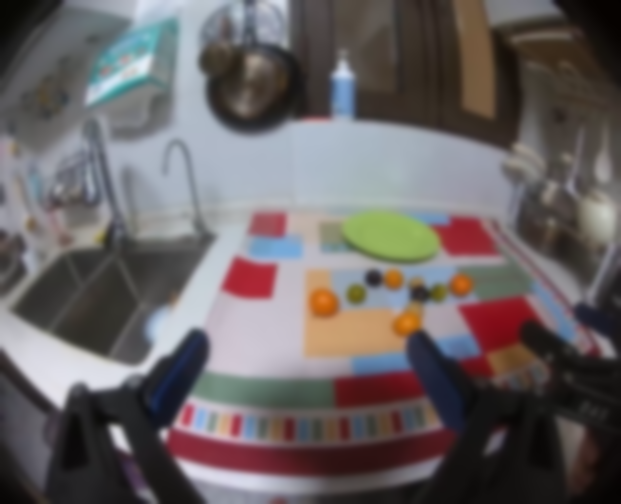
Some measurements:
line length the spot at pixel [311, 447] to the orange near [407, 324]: 18.2 cm.
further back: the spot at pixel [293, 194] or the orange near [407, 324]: The spot at pixel [293, 194].
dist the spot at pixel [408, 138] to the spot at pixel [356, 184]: 18.0 cm.
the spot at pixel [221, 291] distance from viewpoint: 34.8 cm.
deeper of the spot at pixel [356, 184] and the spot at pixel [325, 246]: The spot at pixel [356, 184].
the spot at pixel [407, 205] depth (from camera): 57.5 cm.
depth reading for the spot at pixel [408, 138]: 49.0 cm.
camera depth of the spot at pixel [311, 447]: 17.3 cm.
